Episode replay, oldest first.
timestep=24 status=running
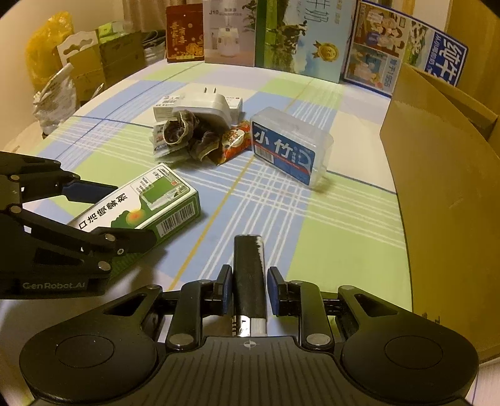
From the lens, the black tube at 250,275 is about six inches away.
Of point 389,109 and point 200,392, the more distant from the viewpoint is point 389,109.
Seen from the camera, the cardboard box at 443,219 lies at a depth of five inches.
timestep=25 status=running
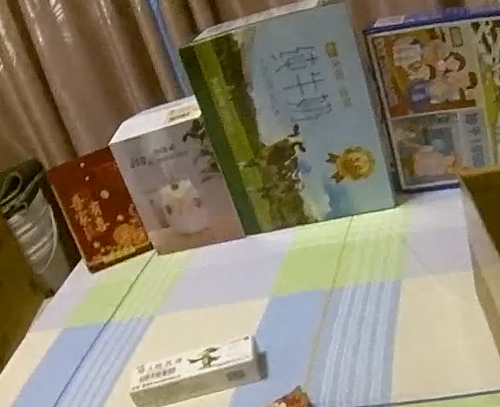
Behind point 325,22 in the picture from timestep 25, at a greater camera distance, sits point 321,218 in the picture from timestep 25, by four inches.
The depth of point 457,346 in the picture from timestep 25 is eighteen inches.
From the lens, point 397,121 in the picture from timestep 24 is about ten inches away.
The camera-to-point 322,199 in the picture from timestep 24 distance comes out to nine inches.
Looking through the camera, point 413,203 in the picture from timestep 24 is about seven inches away.
